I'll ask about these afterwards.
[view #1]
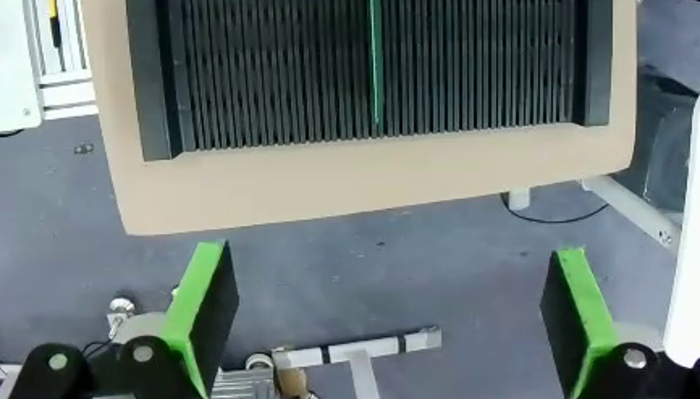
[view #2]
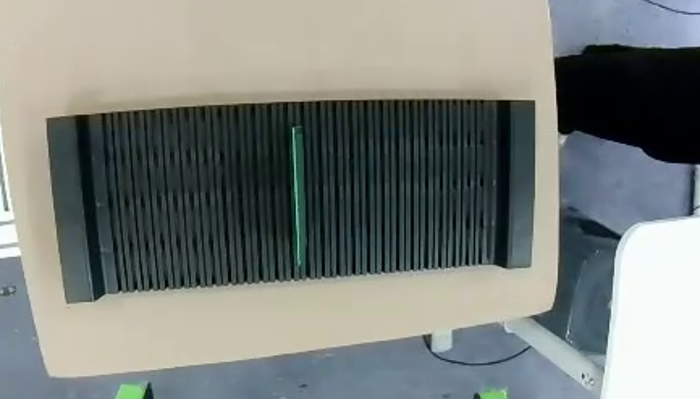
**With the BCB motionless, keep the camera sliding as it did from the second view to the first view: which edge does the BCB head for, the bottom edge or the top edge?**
The top edge

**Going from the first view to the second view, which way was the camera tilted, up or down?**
Up

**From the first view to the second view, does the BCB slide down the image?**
Yes

